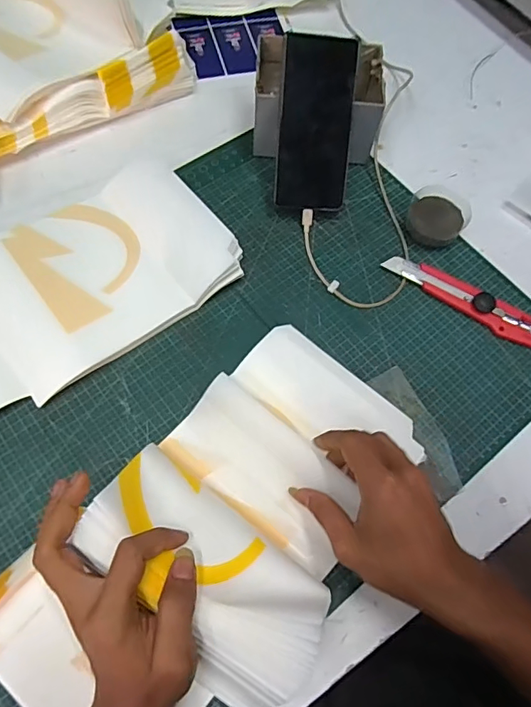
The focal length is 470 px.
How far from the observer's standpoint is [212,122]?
580mm

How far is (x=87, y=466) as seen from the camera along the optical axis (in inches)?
16.18

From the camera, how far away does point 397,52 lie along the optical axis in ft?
2.190

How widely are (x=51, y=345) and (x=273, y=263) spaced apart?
0.764 ft

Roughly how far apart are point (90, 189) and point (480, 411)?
469 millimetres

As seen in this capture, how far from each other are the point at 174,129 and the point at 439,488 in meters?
0.497

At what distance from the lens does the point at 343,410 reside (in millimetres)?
429

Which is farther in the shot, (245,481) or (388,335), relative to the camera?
(388,335)

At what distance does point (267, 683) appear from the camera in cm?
29.6

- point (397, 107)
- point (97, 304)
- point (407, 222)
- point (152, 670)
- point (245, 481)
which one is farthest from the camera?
point (397, 107)

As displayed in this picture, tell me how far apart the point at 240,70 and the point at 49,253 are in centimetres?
36.9

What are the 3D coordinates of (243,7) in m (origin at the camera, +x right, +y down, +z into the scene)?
(-0.032, -0.490, 0.672)

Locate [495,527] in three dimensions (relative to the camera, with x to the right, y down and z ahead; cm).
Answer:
(19.9, 15.0, 41.0)

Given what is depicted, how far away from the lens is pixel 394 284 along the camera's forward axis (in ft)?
1.637

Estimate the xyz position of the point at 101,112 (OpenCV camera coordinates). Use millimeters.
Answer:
(-190, -280, 551)

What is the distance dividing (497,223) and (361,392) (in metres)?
0.275

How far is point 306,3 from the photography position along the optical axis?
27.35 inches

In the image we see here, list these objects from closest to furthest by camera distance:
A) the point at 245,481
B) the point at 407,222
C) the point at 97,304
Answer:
the point at 245,481
the point at 97,304
the point at 407,222

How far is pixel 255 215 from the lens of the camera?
0.528 meters

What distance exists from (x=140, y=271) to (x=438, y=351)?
0.308 meters

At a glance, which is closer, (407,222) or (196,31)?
(407,222)

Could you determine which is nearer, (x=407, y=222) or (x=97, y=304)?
(x=97, y=304)

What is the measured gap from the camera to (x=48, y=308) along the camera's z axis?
0.442 m
